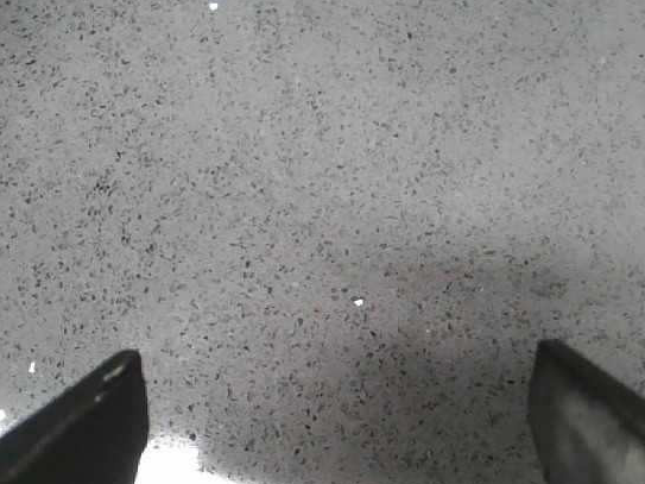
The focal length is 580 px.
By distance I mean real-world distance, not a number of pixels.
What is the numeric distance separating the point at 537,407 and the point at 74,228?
0.681ft

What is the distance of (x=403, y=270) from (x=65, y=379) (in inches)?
5.70

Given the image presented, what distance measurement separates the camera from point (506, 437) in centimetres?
23.9

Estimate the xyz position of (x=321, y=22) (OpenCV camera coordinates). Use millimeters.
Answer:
(-1, -106, 282)

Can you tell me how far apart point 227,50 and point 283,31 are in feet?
0.093

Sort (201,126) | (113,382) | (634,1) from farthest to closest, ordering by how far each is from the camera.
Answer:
1. (634,1)
2. (201,126)
3. (113,382)

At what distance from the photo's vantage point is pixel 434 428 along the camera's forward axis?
23.9 cm

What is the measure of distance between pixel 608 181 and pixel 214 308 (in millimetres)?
186

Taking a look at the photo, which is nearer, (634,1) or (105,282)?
(105,282)

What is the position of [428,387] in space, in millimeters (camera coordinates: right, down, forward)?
(44, 60, 243)

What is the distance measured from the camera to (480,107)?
10.76 inches

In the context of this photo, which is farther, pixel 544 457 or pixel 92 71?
pixel 92 71

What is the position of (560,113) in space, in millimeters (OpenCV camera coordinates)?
(112, -61, 274)

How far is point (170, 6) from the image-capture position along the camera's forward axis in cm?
28.2

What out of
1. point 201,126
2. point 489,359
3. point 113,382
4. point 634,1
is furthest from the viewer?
point 634,1

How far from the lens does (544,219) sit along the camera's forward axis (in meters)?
0.261

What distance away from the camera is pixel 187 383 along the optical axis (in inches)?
9.47

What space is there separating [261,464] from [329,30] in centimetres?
19.7

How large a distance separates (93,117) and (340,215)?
0.120m

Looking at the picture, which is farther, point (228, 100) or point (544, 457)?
point (228, 100)

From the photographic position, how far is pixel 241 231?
0.840ft

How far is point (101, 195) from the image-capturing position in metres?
0.258

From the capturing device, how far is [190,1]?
0.283 metres
